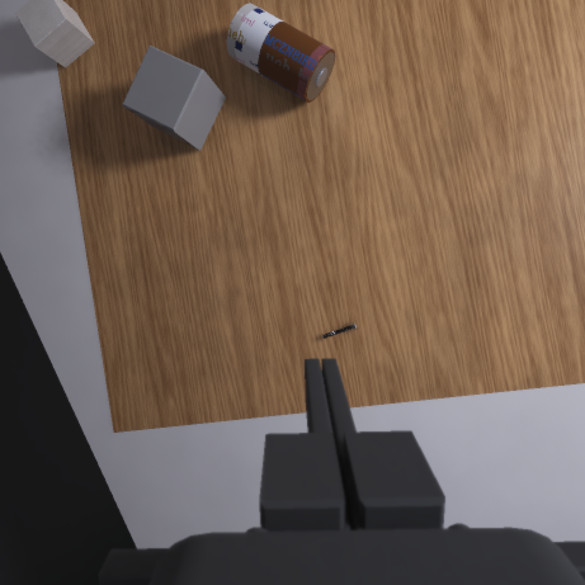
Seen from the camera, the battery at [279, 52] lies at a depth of 9.1 in.
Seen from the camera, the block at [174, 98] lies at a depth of 9.3 in.
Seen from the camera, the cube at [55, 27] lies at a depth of 10.3 in.
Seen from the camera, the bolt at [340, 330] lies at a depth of 10.3 in.
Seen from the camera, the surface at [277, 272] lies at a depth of 10.7 in.
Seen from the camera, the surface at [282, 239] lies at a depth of 10.6 in.
